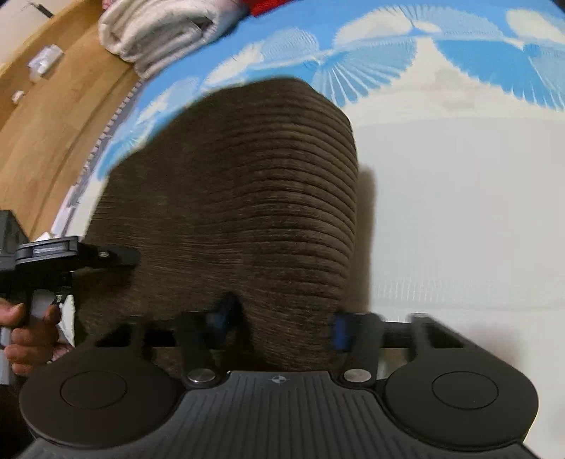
<question>Please tell me the depth of the spot at 142,34 as seen from the camera. Reply in plain English.</question>
<answer>The depth is 605 mm.</answer>
<question>Estimate the distance between the camera and the spot at 314,118. Reply in plain English.</question>
<answer>That's 126 mm.</answer>
<question>is the spot at 299,281 more distant from the lens than the spot at 350,70
Answer yes or no.</question>
<answer>no</answer>
<question>Could you check which is nearer to the camera, the spot at 310,268 or the spot at 361,117? Reply in plain English.</question>
<answer>The spot at 310,268.</answer>
